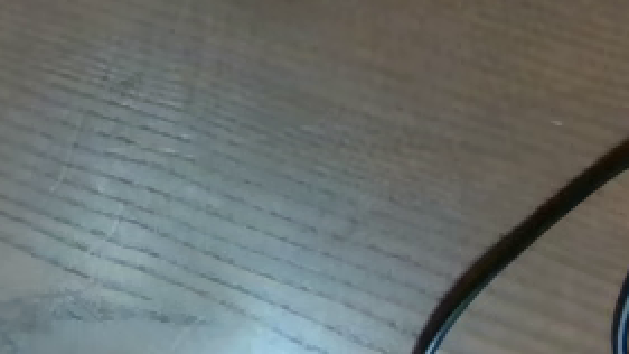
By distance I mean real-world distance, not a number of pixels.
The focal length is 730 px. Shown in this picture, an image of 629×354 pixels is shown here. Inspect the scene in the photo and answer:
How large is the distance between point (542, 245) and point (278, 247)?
8.5cm

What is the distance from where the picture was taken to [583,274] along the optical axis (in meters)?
0.25

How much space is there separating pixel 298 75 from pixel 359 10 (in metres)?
0.03

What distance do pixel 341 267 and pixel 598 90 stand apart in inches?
3.71

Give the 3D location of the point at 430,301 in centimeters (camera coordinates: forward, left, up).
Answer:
(25.4, -3.8, -4.2)

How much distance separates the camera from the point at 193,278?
249 mm

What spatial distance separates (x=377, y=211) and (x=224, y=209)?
0.05 meters

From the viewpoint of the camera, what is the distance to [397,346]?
0.26 m

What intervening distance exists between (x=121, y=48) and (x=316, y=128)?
0.07 meters

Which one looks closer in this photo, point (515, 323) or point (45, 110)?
point (45, 110)

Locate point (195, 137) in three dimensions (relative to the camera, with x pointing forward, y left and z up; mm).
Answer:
(237, 39, 13)

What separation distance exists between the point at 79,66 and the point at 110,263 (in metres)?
0.07

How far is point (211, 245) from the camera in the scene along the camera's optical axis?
247 mm

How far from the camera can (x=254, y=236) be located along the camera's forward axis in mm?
246

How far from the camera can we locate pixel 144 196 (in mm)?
241

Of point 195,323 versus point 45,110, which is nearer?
point 45,110

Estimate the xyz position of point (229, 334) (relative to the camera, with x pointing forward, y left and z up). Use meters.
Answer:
(0.255, 0.031, -0.056)

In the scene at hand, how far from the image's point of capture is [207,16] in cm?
22.8

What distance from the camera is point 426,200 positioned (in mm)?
245

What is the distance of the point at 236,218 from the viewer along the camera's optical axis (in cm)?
24.5
